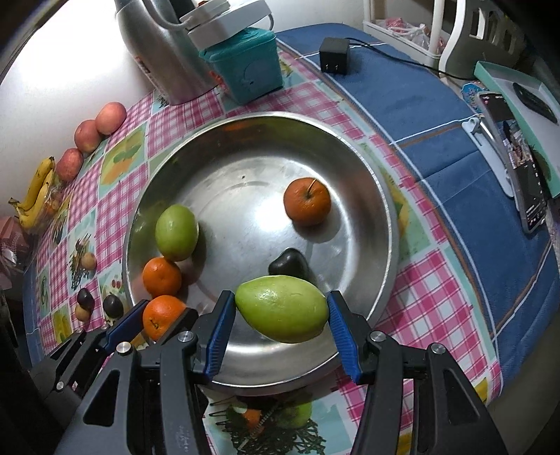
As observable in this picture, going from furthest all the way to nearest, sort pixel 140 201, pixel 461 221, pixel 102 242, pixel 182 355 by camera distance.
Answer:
pixel 102 242, pixel 140 201, pixel 461 221, pixel 182 355

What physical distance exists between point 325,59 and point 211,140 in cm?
18.5

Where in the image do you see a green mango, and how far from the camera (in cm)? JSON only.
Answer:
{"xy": [284, 308], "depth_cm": 10.4}

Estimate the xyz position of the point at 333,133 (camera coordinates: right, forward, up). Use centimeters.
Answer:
(4.3, 15.0, 8.5)

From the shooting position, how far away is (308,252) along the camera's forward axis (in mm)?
162

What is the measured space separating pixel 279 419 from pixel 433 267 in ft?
0.549

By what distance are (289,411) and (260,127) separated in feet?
0.780

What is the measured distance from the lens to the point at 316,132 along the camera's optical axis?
0.158 meters

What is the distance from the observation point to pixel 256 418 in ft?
0.404

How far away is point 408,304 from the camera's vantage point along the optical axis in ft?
0.436

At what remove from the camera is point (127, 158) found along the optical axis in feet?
0.828

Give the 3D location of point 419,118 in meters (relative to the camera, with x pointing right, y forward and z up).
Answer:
(0.158, 0.175, 0.138)

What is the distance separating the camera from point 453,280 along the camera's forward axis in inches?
5.01

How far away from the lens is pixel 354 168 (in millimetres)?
147

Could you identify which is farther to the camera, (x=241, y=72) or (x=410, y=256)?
(x=241, y=72)

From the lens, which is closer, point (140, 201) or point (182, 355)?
point (182, 355)

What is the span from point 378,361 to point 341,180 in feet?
0.444

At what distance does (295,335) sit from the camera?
10.4cm
